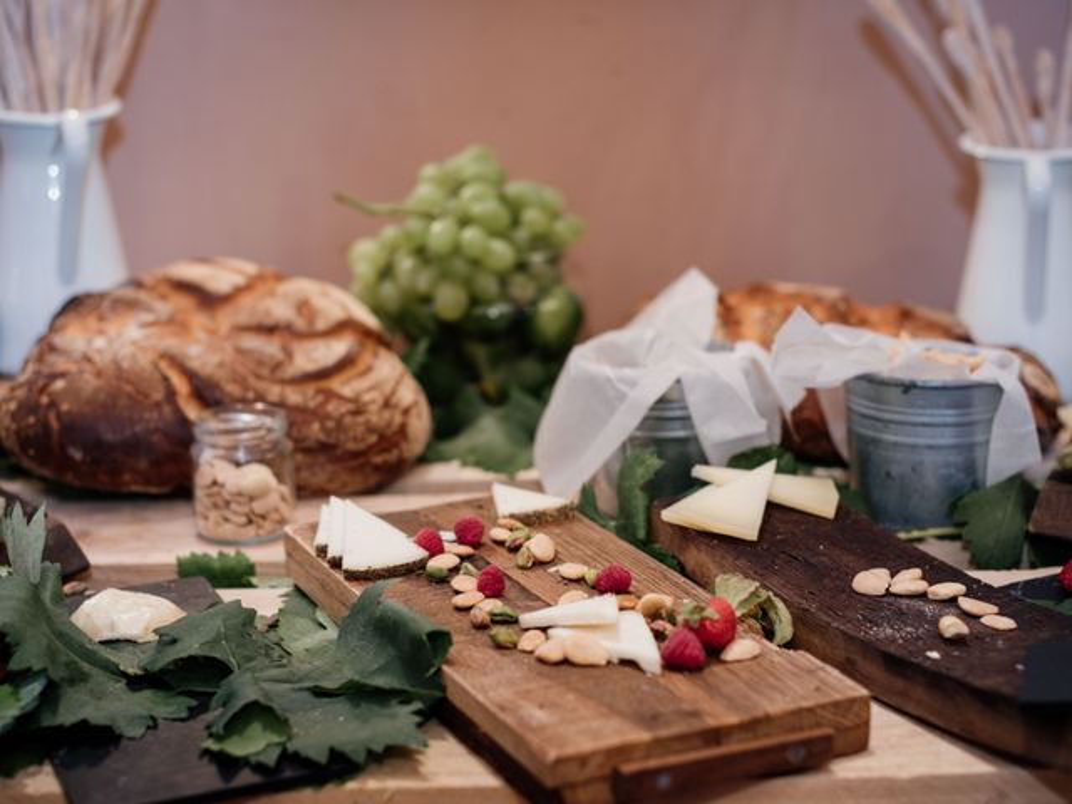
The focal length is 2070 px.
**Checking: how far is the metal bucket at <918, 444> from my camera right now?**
54.9 inches

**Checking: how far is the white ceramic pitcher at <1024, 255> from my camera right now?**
63.3 inches

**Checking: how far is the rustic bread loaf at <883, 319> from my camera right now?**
62.3 inches

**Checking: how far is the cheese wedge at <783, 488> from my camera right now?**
53.1 inches

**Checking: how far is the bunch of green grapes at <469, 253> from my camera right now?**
62.1 inches

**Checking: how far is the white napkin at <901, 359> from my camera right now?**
55.6 inches

